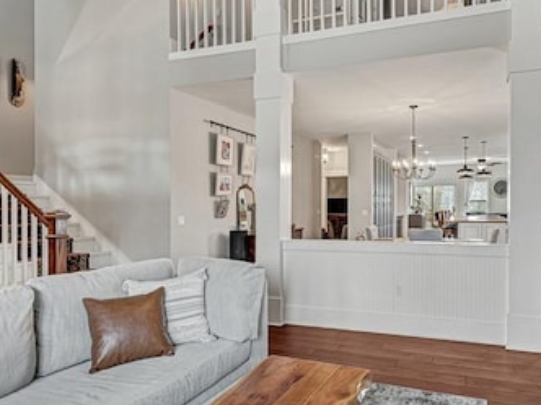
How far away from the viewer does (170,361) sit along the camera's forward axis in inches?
98.3

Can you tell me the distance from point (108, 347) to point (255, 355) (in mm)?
915

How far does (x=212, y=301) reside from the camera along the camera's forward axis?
9.78ft

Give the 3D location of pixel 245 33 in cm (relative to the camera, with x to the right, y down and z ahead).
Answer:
(-26, -200, 554)

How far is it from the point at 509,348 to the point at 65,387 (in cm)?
326

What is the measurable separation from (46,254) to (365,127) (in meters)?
5.03

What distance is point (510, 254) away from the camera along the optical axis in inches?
143

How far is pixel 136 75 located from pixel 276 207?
2.40 meters

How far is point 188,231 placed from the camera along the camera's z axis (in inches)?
225

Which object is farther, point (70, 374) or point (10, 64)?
point (10, 64)

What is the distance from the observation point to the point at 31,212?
15.0 feet

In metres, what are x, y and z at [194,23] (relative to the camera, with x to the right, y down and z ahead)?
(-0.82, -2.05, 5.44)

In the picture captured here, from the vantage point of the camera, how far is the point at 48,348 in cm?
243

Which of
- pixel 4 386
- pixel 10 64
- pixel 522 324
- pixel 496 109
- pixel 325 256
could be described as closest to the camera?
pixel 4 386

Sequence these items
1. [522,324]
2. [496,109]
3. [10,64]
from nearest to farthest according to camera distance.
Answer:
[522,324] < [496,109] < [10,64]

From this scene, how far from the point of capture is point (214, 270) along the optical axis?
311 centimetres

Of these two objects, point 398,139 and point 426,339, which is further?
point 398,139

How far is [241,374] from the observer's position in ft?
9.31

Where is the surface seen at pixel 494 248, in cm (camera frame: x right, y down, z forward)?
(198, 40, 384)

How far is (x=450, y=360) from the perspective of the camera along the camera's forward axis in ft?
11.4

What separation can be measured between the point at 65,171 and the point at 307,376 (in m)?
4.89

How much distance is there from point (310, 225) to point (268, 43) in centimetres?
503
